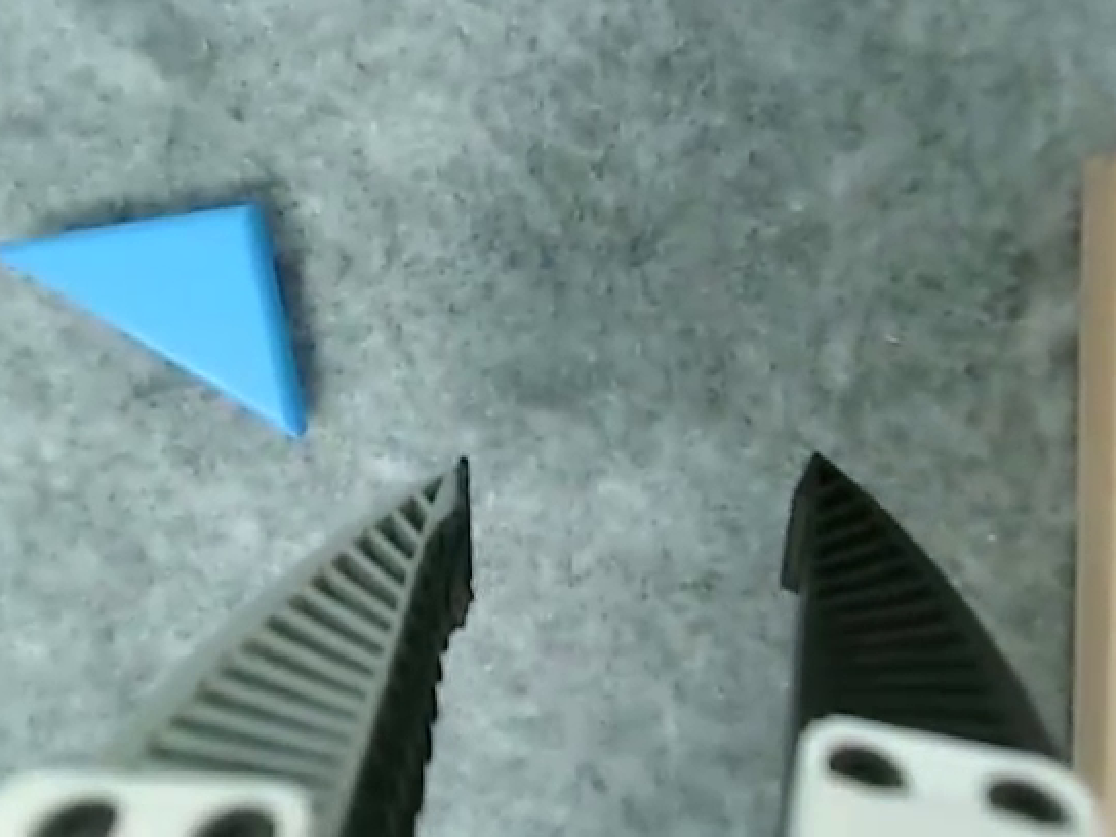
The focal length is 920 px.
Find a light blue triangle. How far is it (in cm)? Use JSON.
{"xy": [185, 292], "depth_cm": 12.6}
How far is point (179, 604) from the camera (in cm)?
14.3
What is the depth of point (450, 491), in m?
0.12
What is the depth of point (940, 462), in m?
0.14
